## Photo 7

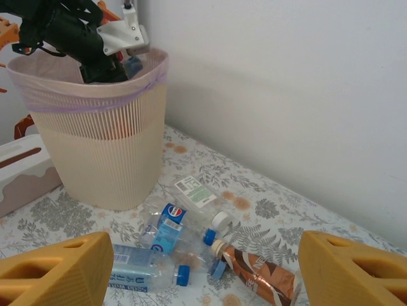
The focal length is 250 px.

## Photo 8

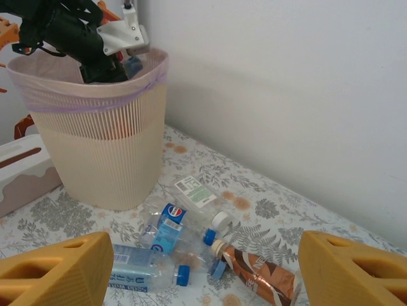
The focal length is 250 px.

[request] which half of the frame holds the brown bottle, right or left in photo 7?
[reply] right
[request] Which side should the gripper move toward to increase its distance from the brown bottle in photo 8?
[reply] left
